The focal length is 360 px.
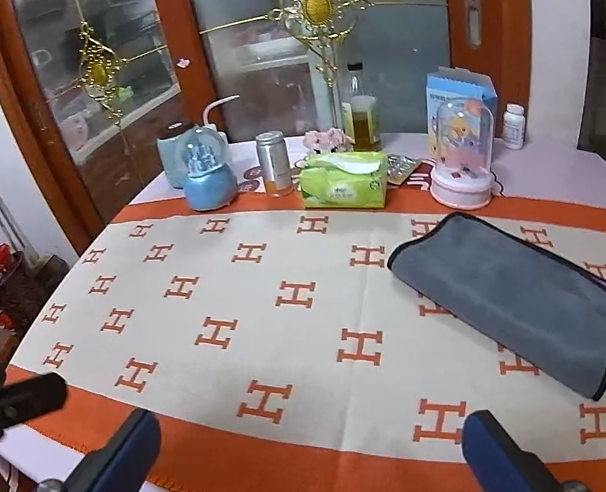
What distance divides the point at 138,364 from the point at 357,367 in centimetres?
27.0

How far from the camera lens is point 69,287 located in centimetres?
56.8

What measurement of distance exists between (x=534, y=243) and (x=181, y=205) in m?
0.646

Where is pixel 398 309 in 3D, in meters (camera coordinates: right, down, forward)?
(0.110, 0.072, 0.402)

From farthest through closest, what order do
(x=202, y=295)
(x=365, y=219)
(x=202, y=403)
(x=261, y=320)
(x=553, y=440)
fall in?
(x=365, y=219), (x=202, y=295), (x=261, y=320), (x=202, y=403), (x=553, y=440)

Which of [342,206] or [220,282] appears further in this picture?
[342,206]

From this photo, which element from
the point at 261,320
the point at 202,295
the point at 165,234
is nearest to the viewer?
the point at 261,320

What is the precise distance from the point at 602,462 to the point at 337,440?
0.887 feet

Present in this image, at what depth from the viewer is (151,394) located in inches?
14.19

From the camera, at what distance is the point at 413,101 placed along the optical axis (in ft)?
2.750

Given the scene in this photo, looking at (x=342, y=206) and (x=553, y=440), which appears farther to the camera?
(x=342, y=206)

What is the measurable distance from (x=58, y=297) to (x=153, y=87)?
705mm

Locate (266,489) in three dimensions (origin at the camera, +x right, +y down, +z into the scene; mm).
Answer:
(-34, 211, 260)

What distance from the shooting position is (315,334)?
0.394 meters

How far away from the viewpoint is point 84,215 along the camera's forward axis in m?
1.309

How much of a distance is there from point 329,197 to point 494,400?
0.390 meters

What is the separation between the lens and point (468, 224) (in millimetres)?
486

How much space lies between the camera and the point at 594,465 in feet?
0.665

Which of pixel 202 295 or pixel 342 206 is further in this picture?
pixel 342 206

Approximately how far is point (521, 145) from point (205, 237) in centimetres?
72.1

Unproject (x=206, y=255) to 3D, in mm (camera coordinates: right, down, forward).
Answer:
(-150, 13, 549)

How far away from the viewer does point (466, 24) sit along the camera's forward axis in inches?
25.78

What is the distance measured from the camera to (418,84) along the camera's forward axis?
803 millimetres
